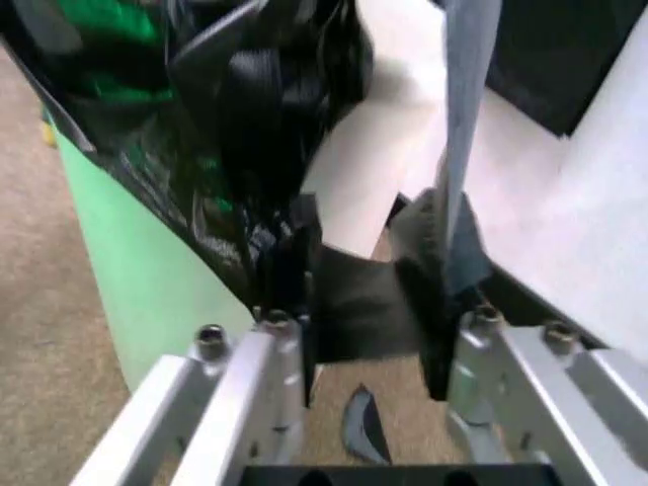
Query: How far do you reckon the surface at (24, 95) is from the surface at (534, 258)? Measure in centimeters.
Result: ~74.7cm
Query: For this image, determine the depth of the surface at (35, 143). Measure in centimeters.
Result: The surface at (35, 143) sits about 42.8cm away.
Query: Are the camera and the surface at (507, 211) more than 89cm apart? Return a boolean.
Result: False
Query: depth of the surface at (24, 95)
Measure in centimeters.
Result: The surface at (24, 95) sits about 48.5cm away.
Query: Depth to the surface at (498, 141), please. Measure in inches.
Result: 16.3in from the camera.
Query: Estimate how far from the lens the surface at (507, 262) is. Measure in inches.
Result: I'd say 18.0in.
